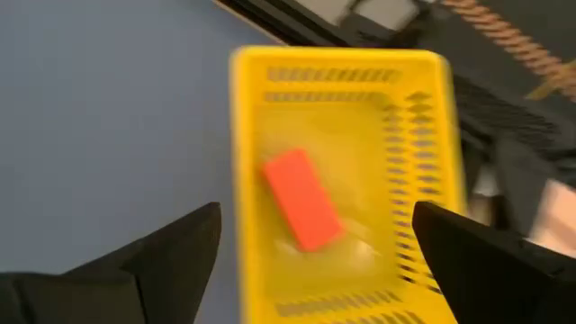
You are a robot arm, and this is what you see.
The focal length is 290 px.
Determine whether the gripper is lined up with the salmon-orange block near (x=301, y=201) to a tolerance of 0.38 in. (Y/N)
N
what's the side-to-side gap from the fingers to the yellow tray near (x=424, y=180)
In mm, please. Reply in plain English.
Measured sideways from the fingers, the position of the yellow tray near (x=424, y=180) is 72 mm to the right.
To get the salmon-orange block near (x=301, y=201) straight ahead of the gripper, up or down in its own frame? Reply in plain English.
To aim directly at the salmon-orange block near (x=301, y=201), the end effector must shift, in its own frame, down.
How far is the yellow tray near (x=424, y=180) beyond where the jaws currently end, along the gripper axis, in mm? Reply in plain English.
Measured along the approach axis, the fingertips are short of the yellow tray near (x=424, y=180) by 65 mm.
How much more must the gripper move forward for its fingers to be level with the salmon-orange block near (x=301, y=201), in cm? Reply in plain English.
The forward offset of the salmon-orange block near (x=301, y=201) from the gripper's fingertips along the tool axis is 5.1 cm.
